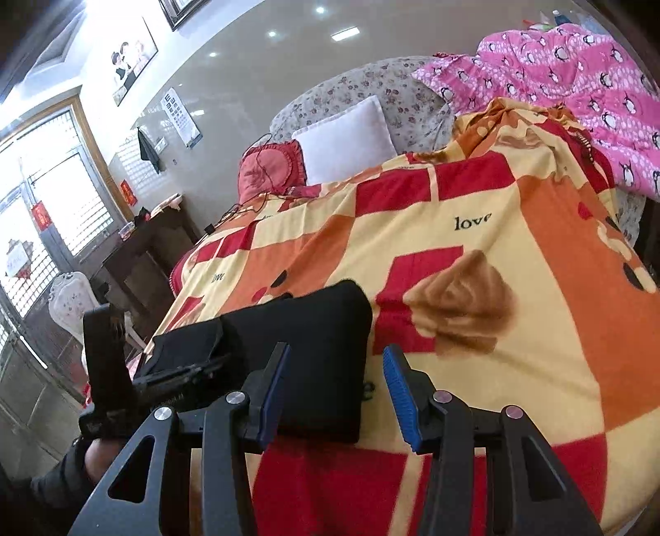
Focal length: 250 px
In this image, the depth of the pants near (314, 322) is roughly 21.4 cm.
The distance of pixel (524, 316) from the pants near (314, 322) is about 17.9 cm.
From the lens, pixel (129, 238) is about 141.8 cm away.
As the crow flies, pixel (483, 440) to pixel (429, 282) is 18.9 cm.
Between pixel (483, 440) and pixel (429, 282), the one more in the foreground is pixel (483, 440).
